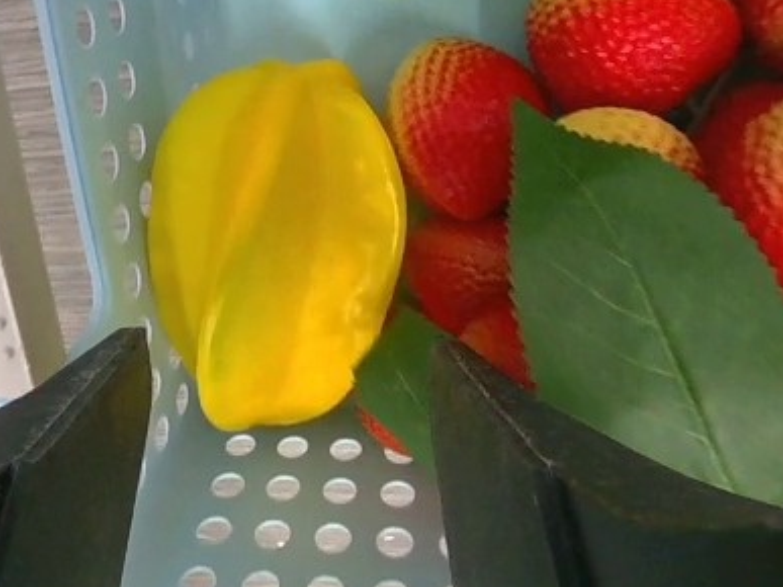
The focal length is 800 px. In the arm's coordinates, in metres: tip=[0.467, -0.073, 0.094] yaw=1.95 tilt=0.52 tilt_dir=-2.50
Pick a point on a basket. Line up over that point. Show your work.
Basket: at (290, 545)
Where the gripper would land: (300, 302)
Gap right in the picture ≈ -0.002 m
Gap up in the picture ≈ -0.063 m
Picture right, in the arm's axes = (cos(yaw), sin(yaw)) = (cos(1.95), sin(1.95)) = (-0.370, 0.929)
Picture up, in the arm's axes = (-sin(yaw), cos(yaw)) = (-0.929, -0.370)
Move = gap right × picture right + gap up × picture up = -0.002 × (-0.370, 0.929) + (-0.063) × (-0.929, -0.370) = (0.059, 0.021) m
Goal = tip + move = (0.467, -0.073) + (0.059, 0.021) = (0.526, -0.052) m
Distance to move = √(0.059² + 0.021²) = 0.063 m
Lined up before the move (within 0.02 m)? 0.063 ≥ 0.02, so no
